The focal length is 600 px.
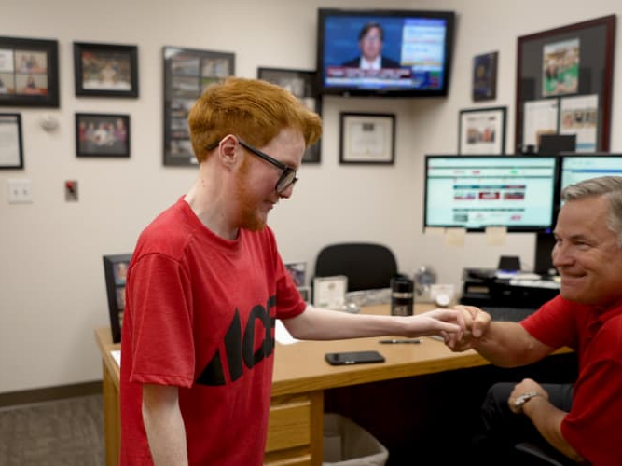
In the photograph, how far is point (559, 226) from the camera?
5.13 feet

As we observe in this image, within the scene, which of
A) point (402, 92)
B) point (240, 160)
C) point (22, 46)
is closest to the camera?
point (240, 160)

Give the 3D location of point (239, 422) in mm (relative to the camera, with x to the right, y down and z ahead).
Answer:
(-146, 385, 1223)

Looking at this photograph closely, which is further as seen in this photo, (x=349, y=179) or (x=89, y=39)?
(x=349, y=179)

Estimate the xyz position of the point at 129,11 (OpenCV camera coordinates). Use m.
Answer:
(-1.05, -1.27, 3.45)

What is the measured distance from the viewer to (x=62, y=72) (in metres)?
3.33

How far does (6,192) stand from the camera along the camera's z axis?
325 centimetres

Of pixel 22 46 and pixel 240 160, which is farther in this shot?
pixel 22 46

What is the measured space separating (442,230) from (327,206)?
156cm

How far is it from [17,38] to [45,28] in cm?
16

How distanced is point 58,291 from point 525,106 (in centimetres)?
286

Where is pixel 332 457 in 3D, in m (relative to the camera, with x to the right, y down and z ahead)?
(0.09, 0.89, 2.41)

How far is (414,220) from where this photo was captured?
14.3 feet

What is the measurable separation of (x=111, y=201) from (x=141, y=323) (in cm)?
268

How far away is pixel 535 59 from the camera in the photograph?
132 inches

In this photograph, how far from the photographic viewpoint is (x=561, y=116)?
10.6 ft

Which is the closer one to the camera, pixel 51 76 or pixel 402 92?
pixel 51 76

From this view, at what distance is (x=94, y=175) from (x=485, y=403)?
2.47 m

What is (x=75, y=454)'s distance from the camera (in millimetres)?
2845

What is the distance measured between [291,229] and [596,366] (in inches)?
108

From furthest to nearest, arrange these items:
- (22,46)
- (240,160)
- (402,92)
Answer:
(402,92), (22,46), (240,160)

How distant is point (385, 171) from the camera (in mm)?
4331

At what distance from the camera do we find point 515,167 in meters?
2.61
